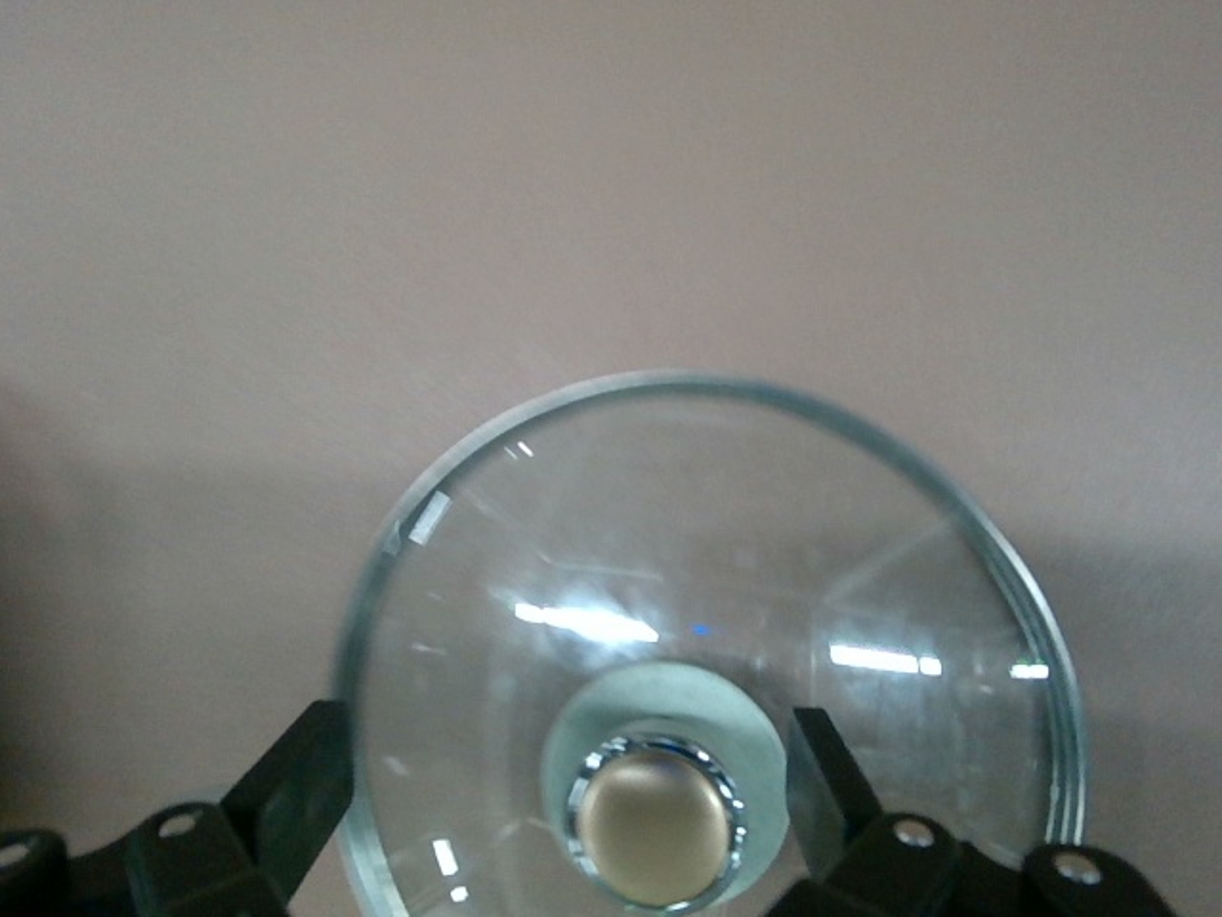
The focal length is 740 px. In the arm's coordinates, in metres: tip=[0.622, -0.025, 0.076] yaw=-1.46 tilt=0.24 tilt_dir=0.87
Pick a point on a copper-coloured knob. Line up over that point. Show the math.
Copper-coloured knob: pixel (657, 824)
Where the gripper would land: (605, 702)
Gap right in the picture ≈ 0.016 m
Gap up in the picture ≈ -0.024 m
Picture right, in the arm's axes = (cos(yaw), sin(yaw)) = (cos(-1.46), sin(-1.46)) = (0.111, -0.994)
Picture up, in the arm's axes = (-sin(yaw), cos(yaw)) = (0.994, 0.111)
Move = gap right × picture right + gap up × picture up = 0.016 × (0.111, -0.994) + (-0.024) × (0.994, 0.111) = (-0.022, -0.019) m
New position = tip + move = (0.622, -0.025) + (-0.022, -0.019) = (0.600, -0.044) m
Distance to move = √((-0.022)² + (-0.019)²) = 0.029 m
Lined up before the move (within 0.02 m)? 0.029 ≥ 0.02, so no
